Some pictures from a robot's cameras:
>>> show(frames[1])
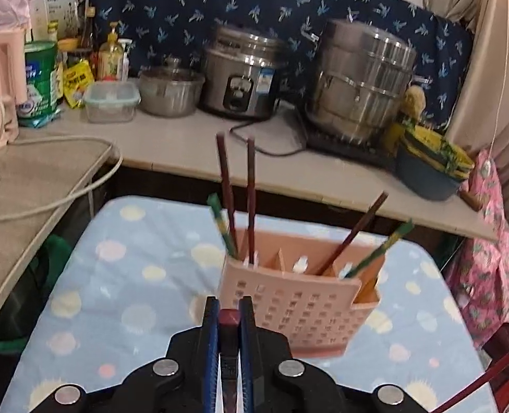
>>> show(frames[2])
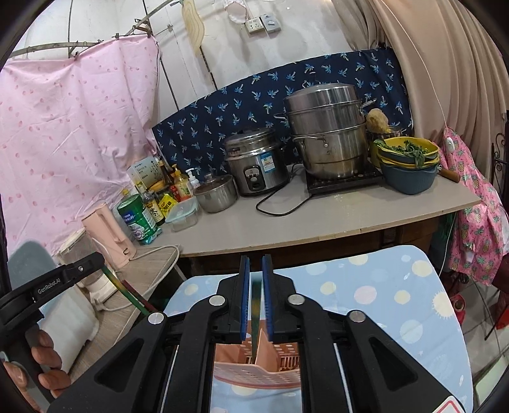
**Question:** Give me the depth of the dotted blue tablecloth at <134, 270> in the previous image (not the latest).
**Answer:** I'd say 436mm.

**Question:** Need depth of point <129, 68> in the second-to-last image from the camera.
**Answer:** It's about 1098mm away.

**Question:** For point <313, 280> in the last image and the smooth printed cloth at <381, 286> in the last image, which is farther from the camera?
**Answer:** point <313, 280> in the last image

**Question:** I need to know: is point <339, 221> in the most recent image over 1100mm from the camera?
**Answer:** no

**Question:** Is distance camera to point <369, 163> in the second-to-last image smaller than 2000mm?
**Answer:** yes

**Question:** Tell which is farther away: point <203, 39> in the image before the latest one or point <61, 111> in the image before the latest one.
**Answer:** Point <203, 39> in the image before the latest one is the farther one.

